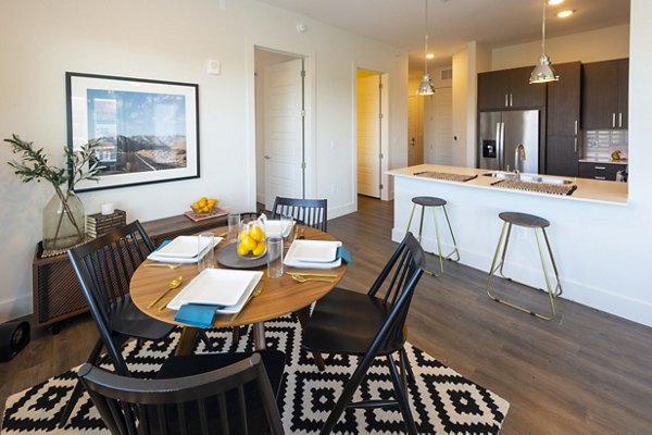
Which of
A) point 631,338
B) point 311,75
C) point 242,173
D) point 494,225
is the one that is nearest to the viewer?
point 631,338

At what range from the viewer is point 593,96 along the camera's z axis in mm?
5309

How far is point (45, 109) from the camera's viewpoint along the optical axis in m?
2.76

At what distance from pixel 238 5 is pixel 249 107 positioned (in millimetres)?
1018

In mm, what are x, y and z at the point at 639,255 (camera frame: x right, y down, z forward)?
(2222, 266, 2643)

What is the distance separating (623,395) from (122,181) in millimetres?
3756

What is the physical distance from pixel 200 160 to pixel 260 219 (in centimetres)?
207

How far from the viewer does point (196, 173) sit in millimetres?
3748

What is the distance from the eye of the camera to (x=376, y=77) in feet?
21.2

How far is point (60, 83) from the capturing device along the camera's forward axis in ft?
9.22

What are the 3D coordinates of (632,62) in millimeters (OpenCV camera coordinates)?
(2016, -1017, 2449)

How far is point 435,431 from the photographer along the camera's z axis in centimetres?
172

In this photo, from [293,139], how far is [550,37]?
14.8ft

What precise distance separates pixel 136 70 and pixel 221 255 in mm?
2248

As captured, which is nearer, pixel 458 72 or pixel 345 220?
pixel 345 220

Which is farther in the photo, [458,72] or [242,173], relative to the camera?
[458,72]

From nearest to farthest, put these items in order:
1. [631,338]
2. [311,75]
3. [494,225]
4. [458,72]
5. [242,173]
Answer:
1. [631,338]
2. [494,225]
3. [242,173]
4. [311,75]
5. [458,72]

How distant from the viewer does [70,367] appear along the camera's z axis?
2197mm

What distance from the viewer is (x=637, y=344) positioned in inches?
93.8

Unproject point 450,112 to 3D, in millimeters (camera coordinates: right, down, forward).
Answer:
(2836, -2390, 8500)

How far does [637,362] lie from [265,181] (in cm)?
505

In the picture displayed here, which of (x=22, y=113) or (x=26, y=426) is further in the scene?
(x=22, y=113)

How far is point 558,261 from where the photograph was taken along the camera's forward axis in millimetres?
3076
